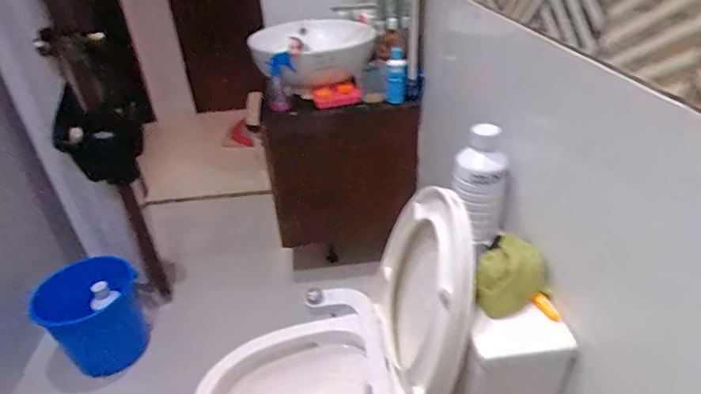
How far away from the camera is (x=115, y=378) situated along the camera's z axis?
1.591 m

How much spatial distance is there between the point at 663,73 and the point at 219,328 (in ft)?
6.071

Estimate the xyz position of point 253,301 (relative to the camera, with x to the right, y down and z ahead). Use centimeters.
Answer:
(-42.7, 45.8, 194.1)

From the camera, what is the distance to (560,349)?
0.669m

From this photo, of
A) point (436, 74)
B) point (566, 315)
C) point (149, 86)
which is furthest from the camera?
point (149, 86)

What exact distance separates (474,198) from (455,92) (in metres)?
0.572

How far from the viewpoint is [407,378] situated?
2.738 ft

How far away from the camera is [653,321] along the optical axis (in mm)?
1031

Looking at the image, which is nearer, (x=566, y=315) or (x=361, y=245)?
(x=566, y=315)

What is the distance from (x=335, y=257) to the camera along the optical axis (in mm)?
1868

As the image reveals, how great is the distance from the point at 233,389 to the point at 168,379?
31.40 inches

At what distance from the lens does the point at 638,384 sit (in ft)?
3.366

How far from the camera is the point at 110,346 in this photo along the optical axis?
1589 millimetres

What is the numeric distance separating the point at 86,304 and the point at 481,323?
1436 mm

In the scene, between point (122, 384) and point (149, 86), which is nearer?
point (122, 384)

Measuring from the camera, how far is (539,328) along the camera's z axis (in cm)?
69.6

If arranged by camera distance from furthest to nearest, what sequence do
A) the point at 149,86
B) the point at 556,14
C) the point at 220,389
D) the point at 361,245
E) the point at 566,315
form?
1. the point at 149,86
2. the point at 361,245
3. the point at 566,315
4. the point at 220,389
5. the point at 556,14

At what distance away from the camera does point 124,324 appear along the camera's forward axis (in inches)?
62.90

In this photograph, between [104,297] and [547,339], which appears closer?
[547,339]

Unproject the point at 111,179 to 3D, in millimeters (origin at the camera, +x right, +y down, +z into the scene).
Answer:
(-805, -60, 1483)

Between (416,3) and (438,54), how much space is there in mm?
149

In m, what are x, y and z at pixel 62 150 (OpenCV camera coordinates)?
(-0.829, -0.133, 1.271)

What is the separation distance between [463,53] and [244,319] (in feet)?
4.683
